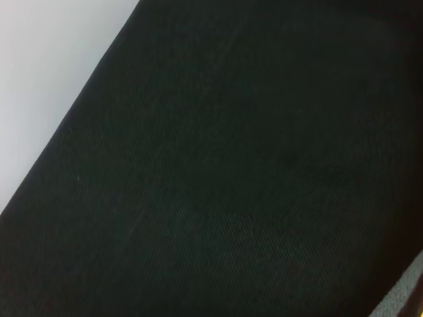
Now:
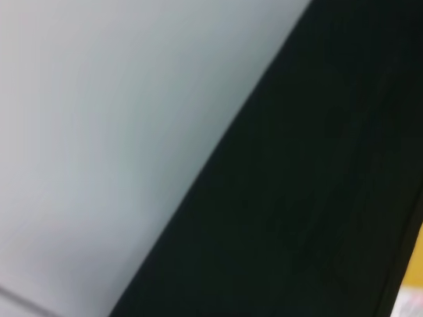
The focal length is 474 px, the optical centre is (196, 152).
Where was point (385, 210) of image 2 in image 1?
[247, 128]
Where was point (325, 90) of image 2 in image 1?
[197, 19]
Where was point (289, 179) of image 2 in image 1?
[163, 106]
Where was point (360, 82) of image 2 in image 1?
[229, 11]
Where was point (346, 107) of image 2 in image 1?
[216, 35]
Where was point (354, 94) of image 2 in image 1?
[224, 22]
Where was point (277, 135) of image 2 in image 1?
[152, 64]
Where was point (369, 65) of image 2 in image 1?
out of view
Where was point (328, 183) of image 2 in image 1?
[198, 108]
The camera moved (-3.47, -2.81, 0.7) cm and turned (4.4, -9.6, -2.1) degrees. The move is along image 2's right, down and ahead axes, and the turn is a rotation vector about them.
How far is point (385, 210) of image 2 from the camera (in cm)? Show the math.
In image 1: (247, 128)
Lens distortion: small
Corrected for the turn = (247, 128) rotated by (-4.4, 9.6, 2.1) degrees = (330, 168)
Shift in x = 330 - 385 = -55 px
Pixels from centre = 330 - 196 = 134 px
Depth = (focal length * move right - pixels from centre * move ahead) / shift = (474 * (-3.47) - 134 * 0.7) / (-55) = (-1644.78 - 93.8) / (-55) = -1738.58 / (-55) = 31.6 cm
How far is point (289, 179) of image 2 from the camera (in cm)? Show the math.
In image 1: (163, 106)
Lens distortion: small
Corrected for the turn = (163, 106) rotated by (-4.4, 9.6, 2.1) degrees = (244, 143)
Shift in x = 244 - 289 = -45 px
Pixels from centre = 244 - 196 = 48 px
Depth = (focal length * move right - pixels from centre * move ahead) / shift = (474 * (-3.47) - 48 * 0.7) / (-45) = (-1644.78 - 33.6) / (-45) = -1678.38 / (-45) = 37.3 cm
